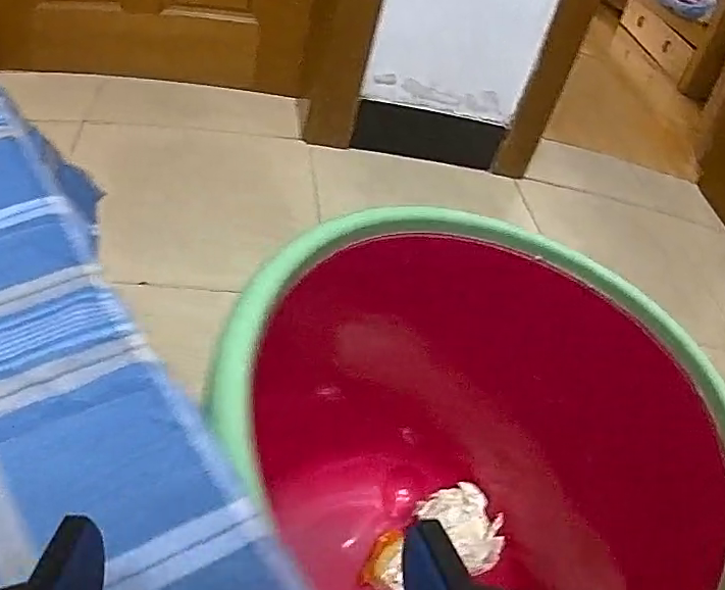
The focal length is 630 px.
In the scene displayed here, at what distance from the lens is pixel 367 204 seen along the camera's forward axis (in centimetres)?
123.4

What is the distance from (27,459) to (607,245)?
4.673 feet

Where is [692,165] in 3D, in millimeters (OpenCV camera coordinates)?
(1198, -485, 2005)

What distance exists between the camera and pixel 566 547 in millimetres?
365

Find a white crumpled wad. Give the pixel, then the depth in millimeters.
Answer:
[464, 511], 420 millimeters

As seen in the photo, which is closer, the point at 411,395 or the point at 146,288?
the point at 411,395

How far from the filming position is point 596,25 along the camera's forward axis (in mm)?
3208

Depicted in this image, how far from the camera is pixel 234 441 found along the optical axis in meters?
0.19

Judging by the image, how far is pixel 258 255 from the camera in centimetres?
105.9

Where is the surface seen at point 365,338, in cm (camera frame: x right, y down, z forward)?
(0.2, 2.3, 33.7)

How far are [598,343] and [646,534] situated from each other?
10.5cm

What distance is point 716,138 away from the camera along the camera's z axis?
1.85m

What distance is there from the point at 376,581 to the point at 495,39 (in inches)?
44.65

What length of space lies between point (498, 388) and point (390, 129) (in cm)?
105.4

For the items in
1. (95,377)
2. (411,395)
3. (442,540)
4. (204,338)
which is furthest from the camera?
(204,338)

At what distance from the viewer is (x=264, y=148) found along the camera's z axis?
1294 mm

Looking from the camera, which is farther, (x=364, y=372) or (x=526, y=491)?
(x=526, y=491)

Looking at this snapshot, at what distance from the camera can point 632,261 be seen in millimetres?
1377

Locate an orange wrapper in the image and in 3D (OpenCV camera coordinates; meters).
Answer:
(380, 564), at (0.017, 0.185, 0.407)
